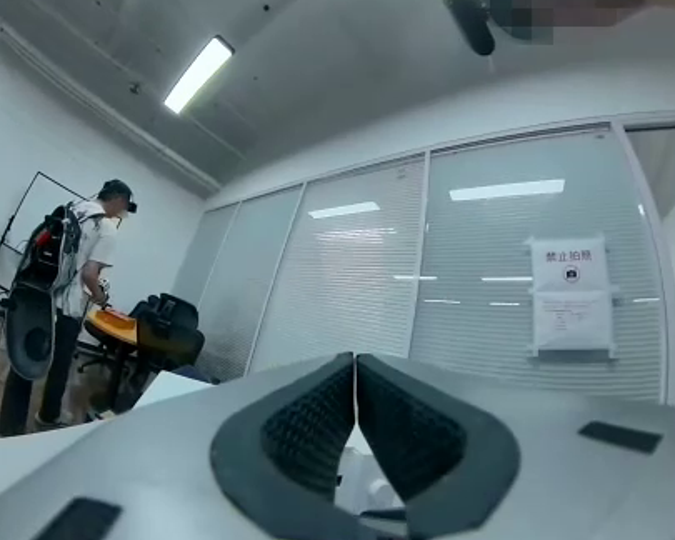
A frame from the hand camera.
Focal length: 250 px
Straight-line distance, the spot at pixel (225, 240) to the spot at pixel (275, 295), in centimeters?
144.7 cm
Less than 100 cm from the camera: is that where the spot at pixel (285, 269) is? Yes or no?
no
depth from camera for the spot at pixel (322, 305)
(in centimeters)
178.2 cm
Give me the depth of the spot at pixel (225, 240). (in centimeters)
309.4 cm
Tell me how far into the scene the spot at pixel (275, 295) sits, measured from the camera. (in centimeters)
212.9 cm
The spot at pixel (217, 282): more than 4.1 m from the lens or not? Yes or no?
no
